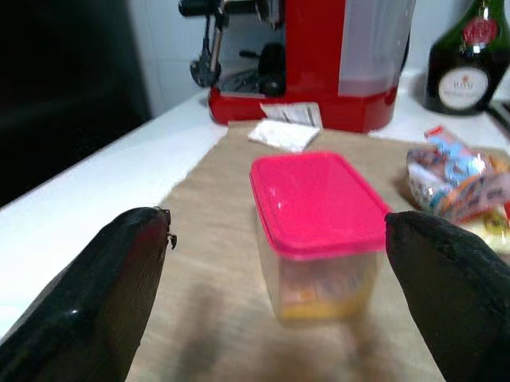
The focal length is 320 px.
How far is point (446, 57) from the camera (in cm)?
43.0
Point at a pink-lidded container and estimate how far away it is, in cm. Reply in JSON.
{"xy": [315, 226], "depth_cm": 14.9}
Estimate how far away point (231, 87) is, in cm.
47.6
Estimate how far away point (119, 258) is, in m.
0.066
